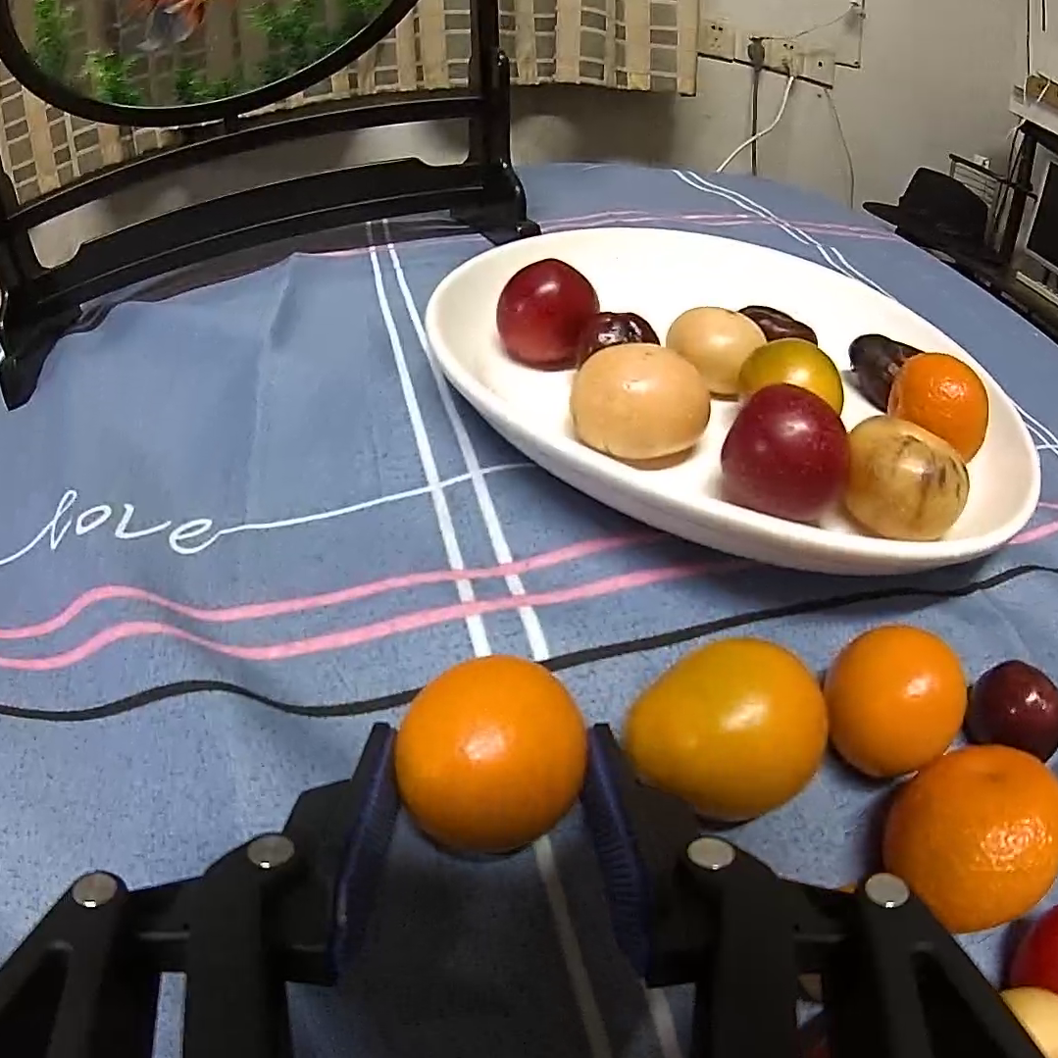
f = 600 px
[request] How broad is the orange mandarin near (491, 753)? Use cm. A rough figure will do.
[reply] about 4 cm
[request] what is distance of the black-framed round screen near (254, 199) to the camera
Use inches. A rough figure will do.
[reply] about 12 in
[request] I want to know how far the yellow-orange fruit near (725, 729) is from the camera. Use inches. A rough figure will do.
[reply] about 4 in
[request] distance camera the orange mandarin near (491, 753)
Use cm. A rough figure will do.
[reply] about 10 cm
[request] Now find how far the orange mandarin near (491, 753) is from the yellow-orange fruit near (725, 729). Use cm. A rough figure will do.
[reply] about 4 cm
